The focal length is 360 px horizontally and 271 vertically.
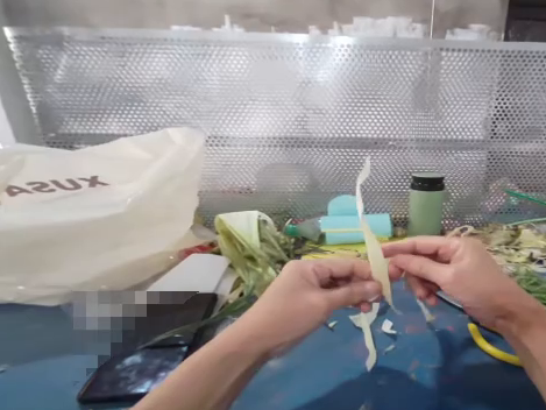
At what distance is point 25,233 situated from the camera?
1.749ft

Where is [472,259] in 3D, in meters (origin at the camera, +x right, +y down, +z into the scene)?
(0.161, 0.060, 0.265)

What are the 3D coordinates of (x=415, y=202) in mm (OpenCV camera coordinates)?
(275, -8, 665)

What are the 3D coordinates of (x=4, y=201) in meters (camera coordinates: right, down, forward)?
(-0.369, -0.004, 0.677)

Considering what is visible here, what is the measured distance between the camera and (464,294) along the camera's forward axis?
0.249m

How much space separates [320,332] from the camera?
1.380 ft

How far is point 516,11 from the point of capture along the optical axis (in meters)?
1.893

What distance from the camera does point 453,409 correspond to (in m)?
0.260

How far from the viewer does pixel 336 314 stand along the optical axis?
17.70 inches

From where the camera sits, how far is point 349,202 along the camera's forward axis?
0.765 metres

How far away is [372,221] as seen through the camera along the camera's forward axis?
0.699 metres

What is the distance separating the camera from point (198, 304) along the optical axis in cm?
47.8

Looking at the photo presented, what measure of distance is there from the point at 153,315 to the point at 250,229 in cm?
19.7
